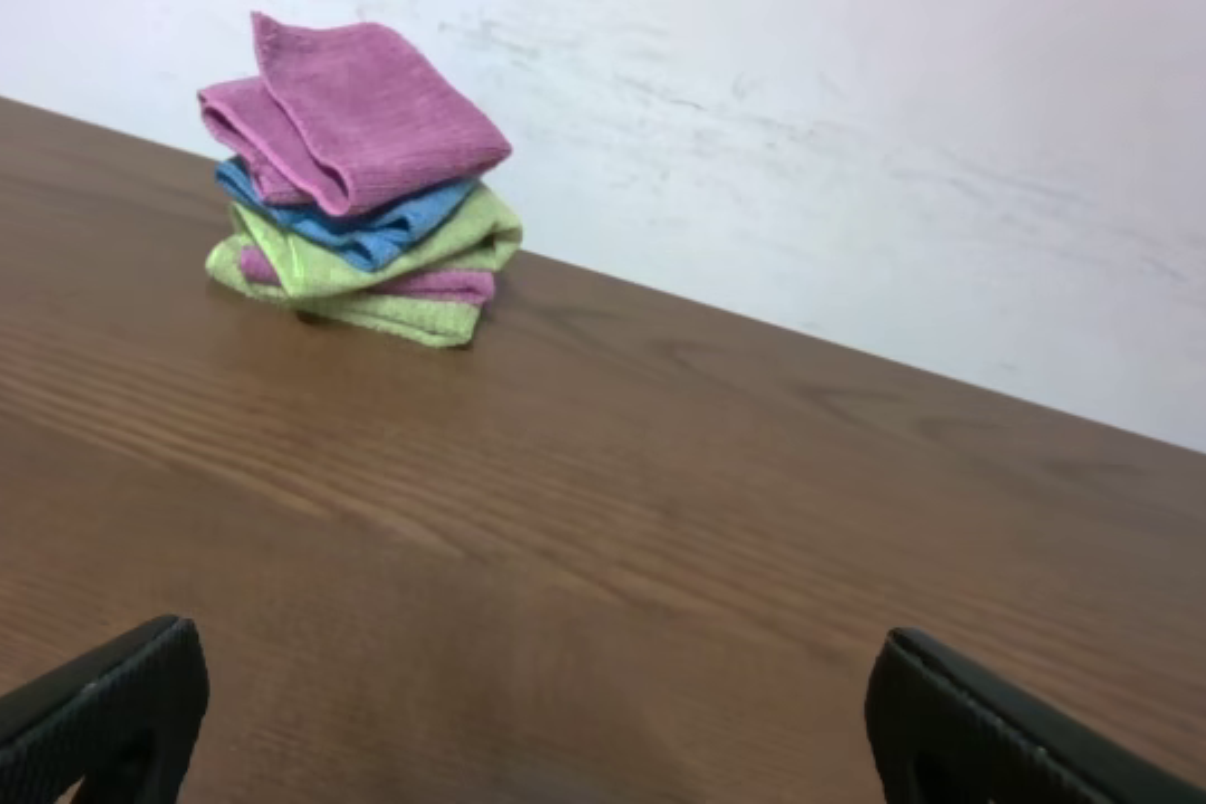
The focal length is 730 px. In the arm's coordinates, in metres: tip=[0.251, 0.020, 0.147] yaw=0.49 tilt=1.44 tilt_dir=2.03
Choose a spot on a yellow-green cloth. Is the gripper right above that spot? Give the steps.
Yellow-green cloth: pixel (324, 271)
Going straight down, the gripper lands: below the picture
Offset right in the picture ≈ -0.094 m
Offset up in the picture ≈ 0.321 m
Picture right, in the arm's axes = (cos(yaw), sin(yaw)) = (cos(0.49), sin(0.49)) = (0.882, 0.471)
Picture up, in the arm's axes = (-sin(yaw), cos(yaw)) = (-0.471, 0.882)
Move = offset right × picture right + offset up × picture up = -0.094 × (0.882, 0.471) + 0.321 × (-0.471, 0.882) = (-0.234, 0.239) m
New position = tip + move = (0.251, 0.020) + (-0.234, 0.239) = (0.017, 0.259) m
Distance to move = √((-0.234)² + 0.239²) = 0.334 m
Lined up (within 0.02 m)? 0.334 ≥ 0.02, so no
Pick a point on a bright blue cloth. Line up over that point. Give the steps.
Bright blue cloth: pixel (338, 224)
Going straight down, the gripper lands: below the picture
Offset right in the picture ≈ -0.092 m
Offset up in the picture ≈ 0.336 m
Picture right, in the arm's axes = (cos(yaw), sin(yaw)) = (cos(0.49), sin(0.49)) = (0.882, 0.471)
Picture up, in the arm's axes = (-sin(yaw), cos(yaw)) = (-0.471, 0.882)
Move = offset right × picture right + offset up × picture up = -0.092 × (0.882, 0.471) + 0.336 × (-0.471, 0.882) = (-0.239, 0.253) m
New position = tip + move = (0.251, 0.020) + (-0.239, 0.253) = (0.012, 0.273) m
Distance to move = √((-0.239)² + 0.253²) = 0.348 m
Already lined up (within 0.02 m)? 0.348 ≥ 0.02, so no
